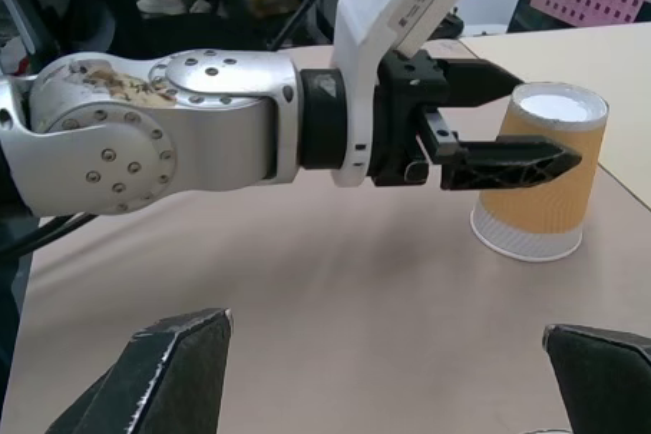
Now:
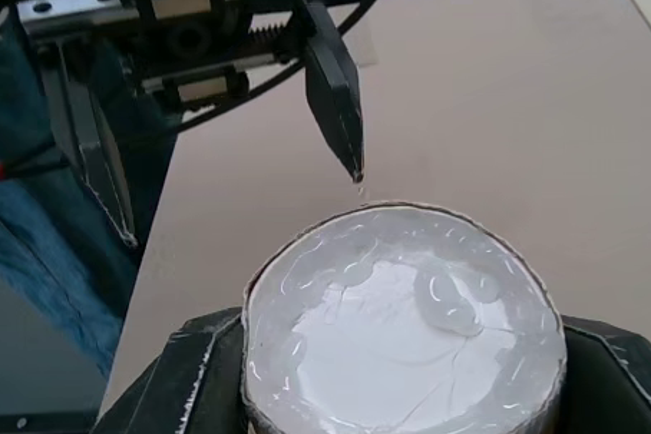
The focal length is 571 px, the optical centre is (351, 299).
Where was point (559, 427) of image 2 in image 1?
on the gripper
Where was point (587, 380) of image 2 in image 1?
on the gripper
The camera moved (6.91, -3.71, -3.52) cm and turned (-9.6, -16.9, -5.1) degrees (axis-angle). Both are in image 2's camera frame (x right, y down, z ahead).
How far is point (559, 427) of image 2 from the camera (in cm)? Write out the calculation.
Match in image 1: it moves with the camera, so can't triangulate
Depth by eye ≈ 9.2 cm
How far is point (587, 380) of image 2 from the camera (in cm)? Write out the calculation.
Match in image 1: it moves with the camera, so can't triangulate
Depth by eye ≈ 8.3 cm
